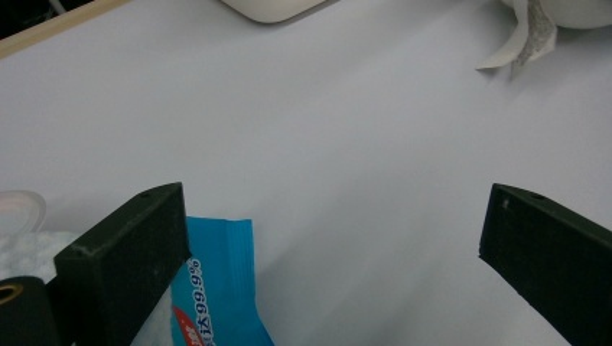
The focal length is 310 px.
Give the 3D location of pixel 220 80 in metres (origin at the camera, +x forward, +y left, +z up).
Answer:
(0.246, 0.068, 0.074)

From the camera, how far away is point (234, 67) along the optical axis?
0.255m

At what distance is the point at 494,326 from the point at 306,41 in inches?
9.35

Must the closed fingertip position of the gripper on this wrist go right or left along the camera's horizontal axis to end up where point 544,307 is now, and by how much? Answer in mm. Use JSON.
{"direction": "right", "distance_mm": 47}

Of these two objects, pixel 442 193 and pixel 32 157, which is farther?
pixel 32 157

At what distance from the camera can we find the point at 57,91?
0.255 metres

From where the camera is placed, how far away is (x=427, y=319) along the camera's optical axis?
14.0cm

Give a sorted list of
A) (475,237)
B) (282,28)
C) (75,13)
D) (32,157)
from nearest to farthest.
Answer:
1. (475,237)
2. (32,157)
3. (282,28)
4. (75,13)

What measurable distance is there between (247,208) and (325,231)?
0.047 metres

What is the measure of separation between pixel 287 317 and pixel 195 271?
0.179 feet

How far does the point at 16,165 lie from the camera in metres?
0.212

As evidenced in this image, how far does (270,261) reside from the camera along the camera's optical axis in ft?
0.526

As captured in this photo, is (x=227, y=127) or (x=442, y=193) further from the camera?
(x=227, y=127)

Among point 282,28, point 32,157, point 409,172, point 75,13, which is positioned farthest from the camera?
point 75,13

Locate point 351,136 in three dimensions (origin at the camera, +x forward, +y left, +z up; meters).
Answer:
(0.204, -0.029, 0.024)

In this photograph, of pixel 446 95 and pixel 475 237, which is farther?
pixel 446 95

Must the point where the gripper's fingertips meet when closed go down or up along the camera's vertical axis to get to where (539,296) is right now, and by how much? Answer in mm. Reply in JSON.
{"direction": "down", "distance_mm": 23}

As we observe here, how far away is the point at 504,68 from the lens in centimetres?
23.0

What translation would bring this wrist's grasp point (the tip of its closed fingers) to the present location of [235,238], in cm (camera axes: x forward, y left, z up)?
(2.1, 4.0, -2.1)

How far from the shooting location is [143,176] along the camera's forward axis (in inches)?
7.78

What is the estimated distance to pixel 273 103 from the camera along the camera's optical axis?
22.7 centimetres

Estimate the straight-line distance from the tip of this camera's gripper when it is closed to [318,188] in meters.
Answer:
0.070

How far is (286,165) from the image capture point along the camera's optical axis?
0.638 ft

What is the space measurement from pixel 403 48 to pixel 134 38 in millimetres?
243

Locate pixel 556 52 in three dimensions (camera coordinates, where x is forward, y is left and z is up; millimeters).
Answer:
(235, -189, 91)

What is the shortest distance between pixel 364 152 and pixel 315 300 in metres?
0.093

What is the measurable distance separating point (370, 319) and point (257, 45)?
22.9 cm
